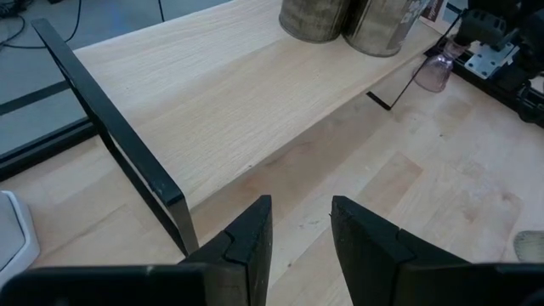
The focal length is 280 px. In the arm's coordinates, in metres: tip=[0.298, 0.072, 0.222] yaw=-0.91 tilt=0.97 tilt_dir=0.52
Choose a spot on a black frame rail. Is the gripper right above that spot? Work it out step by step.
Black frame rail: pixel (146, 173)
Spot straight below the gripper: (241, 292)
Gap right in the picture ≈ -0.077 m
Gap up in the picture ≈ 0.037 m
Picture right, in the arm's axes = (cos(yaw), sin(yaw)) = (cos(-0.91), sin(-0.91)) = (0.614, -0.790)
Picture up, in the arm's axes = (-sin(yaw), cos(yaw)) = (0.790, 0.614)
Move = gap right * picture right + gap up * picture up = -0.077 * (0.614, -0.790) + 0.037 * (0.790, 0.614) = (-0.018, 0.084) m
Target = tip + move = (0.298, 0.072) + (-0.018, 0.084) = (0.280, 0.156) m
Distance to move = sqrt((-0.018)^2 + 0.084^2) = 0.086 m
Lined up (within 0.02 m)? 0.086 >= 0.02, so no
